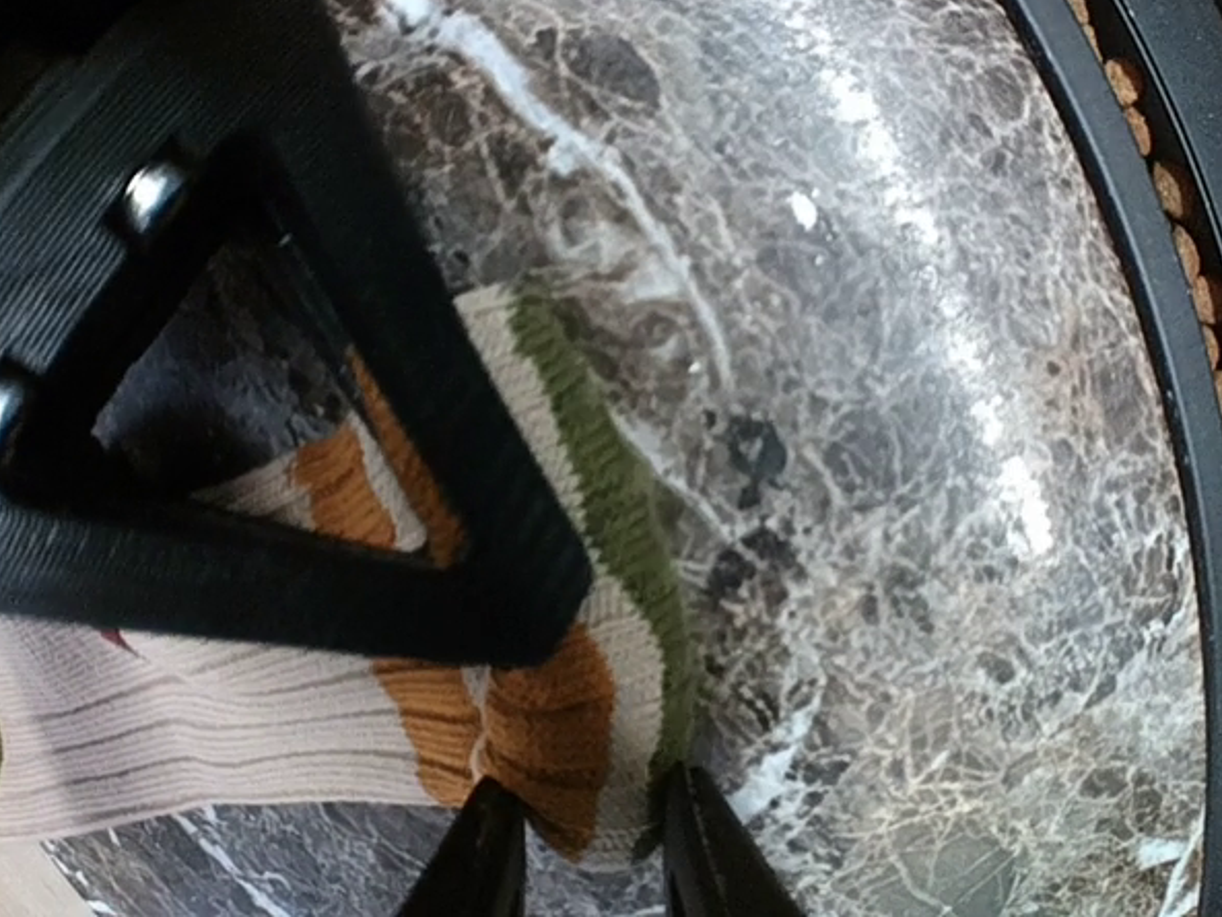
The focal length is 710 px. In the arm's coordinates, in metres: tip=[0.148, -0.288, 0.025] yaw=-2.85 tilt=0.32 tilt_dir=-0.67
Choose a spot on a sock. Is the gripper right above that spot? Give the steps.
Sock: at (553, 724)
Going straight down, the gripper lands at: (595, 800)
Offset right in the image: about -0.004 m
Offset up in the image: about 0.019 m
Image right, in the arm's axes = (cos(yaw), sin(yaw)) = (cos(-2.85), sin(-2.85)) = (-0.958, -0.287)
Image up, in the arm's axes = (-sin(yaw), cos(yaw)) = (0.287, -0.958)
Move = offset right * image right + offset up * image up = -0.004 * (-0.958, -0.287) + 0.019 * (0.287, -0.958) = (0.009, -0.017) m
New position = tip + move = (0.148, -0.288) + (0.009, -0.017) = (0.157, -0.305) m
Length of the move = sqrt(0.009^2 + (-0.017)^2) = 0.019 m
Lined up (within 0.02 m)? 0.019 < 0.02, so yes
